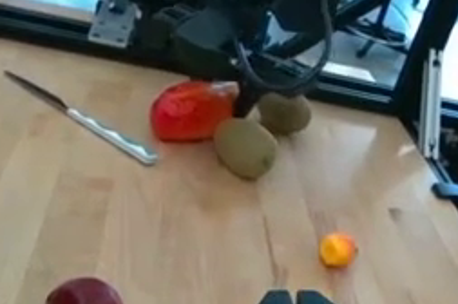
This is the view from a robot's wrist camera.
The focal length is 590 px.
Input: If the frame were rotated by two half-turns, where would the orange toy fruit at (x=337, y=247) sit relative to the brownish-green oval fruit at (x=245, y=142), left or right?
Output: right
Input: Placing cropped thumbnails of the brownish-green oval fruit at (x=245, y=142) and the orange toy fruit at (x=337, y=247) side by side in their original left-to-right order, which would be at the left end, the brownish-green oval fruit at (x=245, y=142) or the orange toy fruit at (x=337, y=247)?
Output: the brownish-green oval fruit
